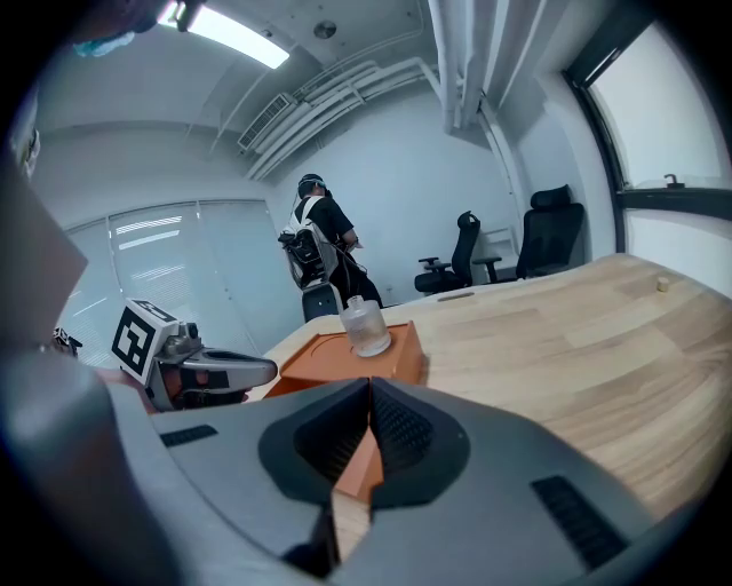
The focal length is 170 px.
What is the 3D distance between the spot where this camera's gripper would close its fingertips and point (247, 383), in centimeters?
13.8

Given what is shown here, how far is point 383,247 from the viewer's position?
2.17m

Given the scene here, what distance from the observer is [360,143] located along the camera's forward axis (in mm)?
1832

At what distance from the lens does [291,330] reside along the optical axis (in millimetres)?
2442

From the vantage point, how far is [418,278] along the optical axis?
191.3 centimetres

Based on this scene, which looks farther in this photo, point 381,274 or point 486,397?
point 381,274

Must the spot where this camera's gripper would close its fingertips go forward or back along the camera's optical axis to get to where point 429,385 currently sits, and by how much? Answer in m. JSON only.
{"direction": "forward", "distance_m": 0.146}

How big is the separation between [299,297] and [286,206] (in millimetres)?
1496

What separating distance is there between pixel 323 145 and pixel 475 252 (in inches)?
98.56

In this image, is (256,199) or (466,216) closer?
(466,216)

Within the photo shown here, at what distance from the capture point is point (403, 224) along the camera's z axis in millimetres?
1995

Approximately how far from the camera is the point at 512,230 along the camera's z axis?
1.50 meters

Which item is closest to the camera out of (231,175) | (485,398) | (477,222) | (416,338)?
(485,398)

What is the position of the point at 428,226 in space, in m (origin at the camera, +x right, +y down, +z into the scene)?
(0.702, -0.773, 1.888)

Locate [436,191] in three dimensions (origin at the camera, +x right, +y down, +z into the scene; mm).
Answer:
(772, -1140, 1727)

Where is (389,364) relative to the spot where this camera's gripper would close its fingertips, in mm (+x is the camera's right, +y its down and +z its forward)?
(38, 53, 134)

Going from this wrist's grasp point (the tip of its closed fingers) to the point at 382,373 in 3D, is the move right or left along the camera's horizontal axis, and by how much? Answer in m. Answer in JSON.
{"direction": "right", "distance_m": 0.027}

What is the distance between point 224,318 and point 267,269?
903 mm

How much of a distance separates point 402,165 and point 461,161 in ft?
2.24

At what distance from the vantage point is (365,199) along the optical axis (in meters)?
2.06

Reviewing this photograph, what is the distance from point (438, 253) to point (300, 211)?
1.57m

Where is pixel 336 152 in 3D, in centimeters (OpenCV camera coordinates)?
(-43.1, -191.5, 197.8)

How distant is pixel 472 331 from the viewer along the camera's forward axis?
0.33 metres

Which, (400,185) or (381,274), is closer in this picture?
(400,185)

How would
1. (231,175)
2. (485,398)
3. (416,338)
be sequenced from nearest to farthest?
(485,398) → (416,338) → (231,175)

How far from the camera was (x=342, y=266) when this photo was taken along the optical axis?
107.7 centimetres

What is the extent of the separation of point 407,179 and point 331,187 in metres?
1.05
